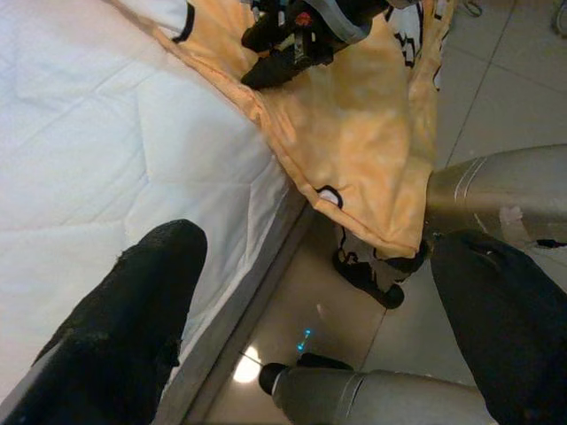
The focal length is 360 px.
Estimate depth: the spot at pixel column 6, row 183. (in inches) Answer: 10.2 inches
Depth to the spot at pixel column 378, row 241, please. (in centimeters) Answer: 37.0 centimeters
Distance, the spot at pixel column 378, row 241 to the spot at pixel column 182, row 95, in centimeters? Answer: 23.3 centimeters
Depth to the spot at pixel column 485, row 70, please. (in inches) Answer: 42.2 inches
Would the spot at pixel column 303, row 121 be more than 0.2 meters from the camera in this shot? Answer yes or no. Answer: Yes
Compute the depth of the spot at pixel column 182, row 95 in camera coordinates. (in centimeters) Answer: 30.4 centimeters
